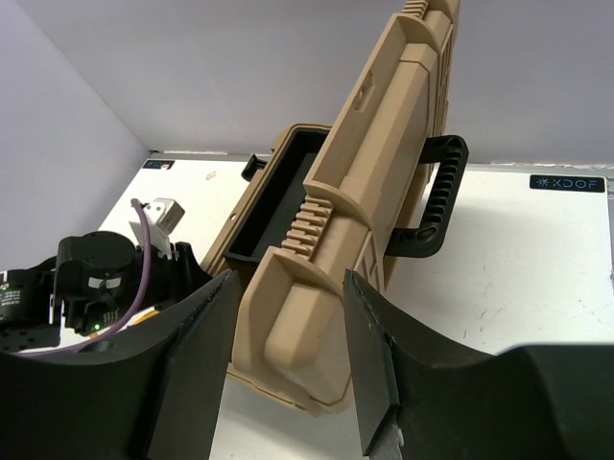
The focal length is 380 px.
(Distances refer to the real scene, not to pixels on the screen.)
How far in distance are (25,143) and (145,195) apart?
0.928 feet

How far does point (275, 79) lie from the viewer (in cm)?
75.6

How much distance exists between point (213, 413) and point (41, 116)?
1.030 m

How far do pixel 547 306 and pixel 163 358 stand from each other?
2.034 feet

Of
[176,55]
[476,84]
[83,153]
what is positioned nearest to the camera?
[476,84]

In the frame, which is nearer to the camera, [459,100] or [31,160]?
[459,100]

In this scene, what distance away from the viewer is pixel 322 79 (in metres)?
0.718

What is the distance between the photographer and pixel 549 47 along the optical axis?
536 mm

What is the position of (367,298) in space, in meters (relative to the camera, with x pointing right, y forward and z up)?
(0.018, 0.110, -0.018)

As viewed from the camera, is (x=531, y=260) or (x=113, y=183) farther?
(x=113, y=183)

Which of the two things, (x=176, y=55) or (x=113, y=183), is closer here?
(x=176, y=55)

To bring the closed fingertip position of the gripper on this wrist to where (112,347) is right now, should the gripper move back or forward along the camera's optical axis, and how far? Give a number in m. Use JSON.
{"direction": "back", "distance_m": 0.077}

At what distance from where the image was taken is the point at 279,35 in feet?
2.201

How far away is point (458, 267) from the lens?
2.055 ft

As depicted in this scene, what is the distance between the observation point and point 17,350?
0.369m

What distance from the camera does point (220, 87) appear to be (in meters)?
0.826

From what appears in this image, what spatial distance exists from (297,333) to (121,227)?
2.925 feet

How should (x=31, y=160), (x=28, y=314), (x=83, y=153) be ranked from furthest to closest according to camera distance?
(x=83, y=153) → (x=31, y=160) → (x=28, y=314)

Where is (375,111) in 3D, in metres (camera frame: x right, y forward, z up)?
(0.051, 0.279, 0.092)

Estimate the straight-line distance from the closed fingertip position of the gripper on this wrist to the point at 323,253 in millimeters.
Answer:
79

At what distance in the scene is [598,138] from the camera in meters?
0.626

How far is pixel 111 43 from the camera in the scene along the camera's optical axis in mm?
822

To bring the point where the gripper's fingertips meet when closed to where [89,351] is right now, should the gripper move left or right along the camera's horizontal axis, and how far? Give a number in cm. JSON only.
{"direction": "left", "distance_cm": 3.4}

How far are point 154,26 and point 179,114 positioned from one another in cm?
23.9

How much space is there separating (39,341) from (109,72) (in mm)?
752

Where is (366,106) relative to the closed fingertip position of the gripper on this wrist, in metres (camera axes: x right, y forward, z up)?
(0.049, 0.120, 0.109)

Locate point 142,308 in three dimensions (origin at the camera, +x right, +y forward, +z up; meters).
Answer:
(-0.201, 0.455, -0.088)
